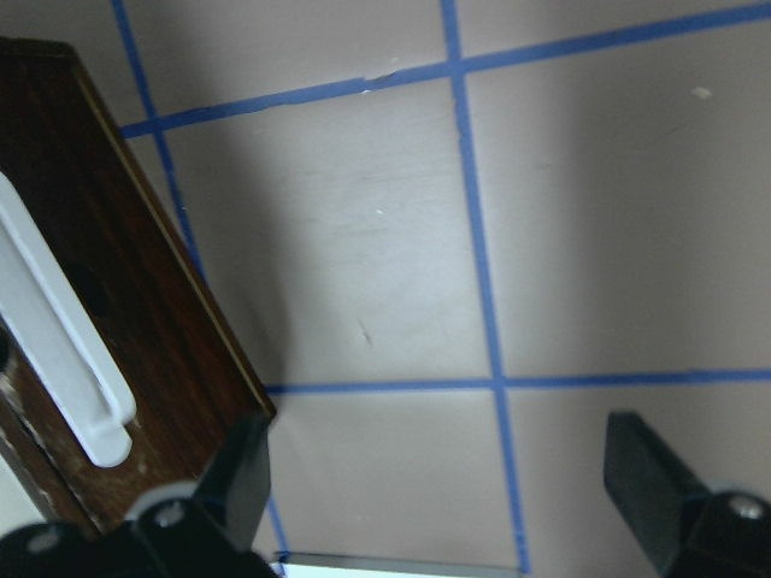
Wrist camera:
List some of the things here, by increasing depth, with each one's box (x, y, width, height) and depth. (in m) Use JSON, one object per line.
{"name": "white plastic handle", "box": [0, 173, 136, 294], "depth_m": 0.310}
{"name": "white flat panel", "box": [470, 24, 301, 350], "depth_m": 0.370}
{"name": "dark brown wooden box", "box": [0, 39, 275, 494], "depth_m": 0.385}
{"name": "white flat panel", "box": [126, 0, 319, 112], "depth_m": 0.403}
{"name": "white flat panel", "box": [0, 0, 145, 124], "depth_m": 0.414}
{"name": "white flat panel", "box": [169, 82, 319, 301], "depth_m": 0.432}
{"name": "white flat panel", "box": [510, 384, 261, 194], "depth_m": 0.477}
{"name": "white flat panel", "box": [271, 391, 245, 176], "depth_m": 0.496}

